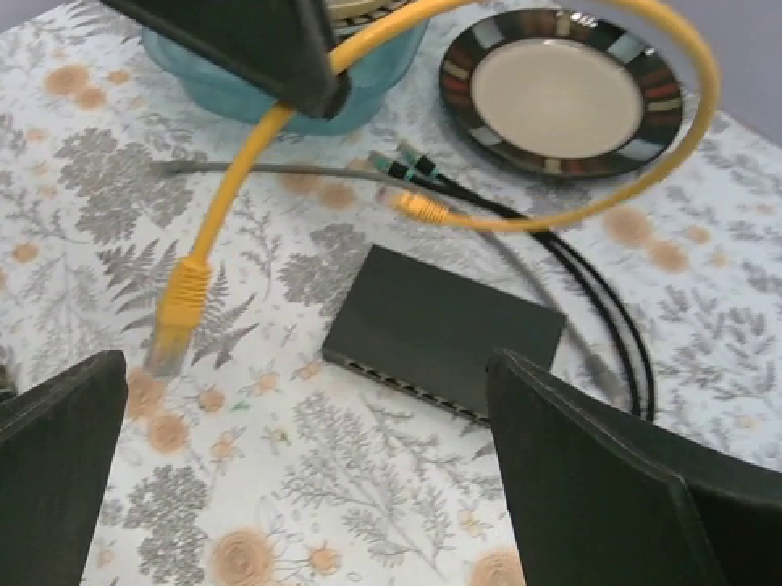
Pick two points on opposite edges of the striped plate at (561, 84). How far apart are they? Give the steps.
Physical size: about 22.1 cm
Edges: (441, 93), (681, 93)
Size in the image = 681 - 441 = 240 px
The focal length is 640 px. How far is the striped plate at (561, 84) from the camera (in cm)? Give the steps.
Distance = focal length * physical size / size in the image = 640 * 22.1 / 240 = 58.9 cm
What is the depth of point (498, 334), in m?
0.468
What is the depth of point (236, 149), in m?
0.600
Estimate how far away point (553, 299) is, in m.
0.508
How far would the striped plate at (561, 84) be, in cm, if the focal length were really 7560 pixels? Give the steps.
Distance = focal length * physical size / size in the image = 7560 * 22.1 / 240 = 696.1 cm
